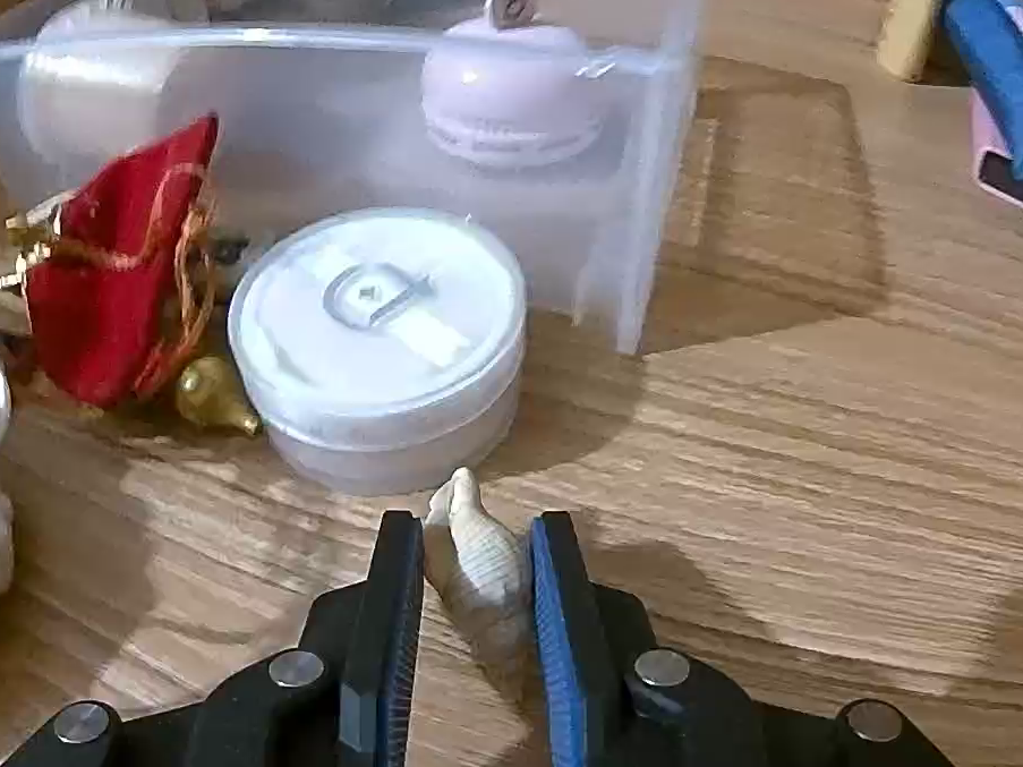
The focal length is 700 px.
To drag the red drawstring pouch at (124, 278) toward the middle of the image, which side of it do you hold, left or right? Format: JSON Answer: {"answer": "right"}
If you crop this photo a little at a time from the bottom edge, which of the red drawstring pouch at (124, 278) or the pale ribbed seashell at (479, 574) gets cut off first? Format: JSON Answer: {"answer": "the pale ribbed seashell"}
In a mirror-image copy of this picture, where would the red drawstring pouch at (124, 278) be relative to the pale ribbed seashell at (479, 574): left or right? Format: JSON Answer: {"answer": "right"}
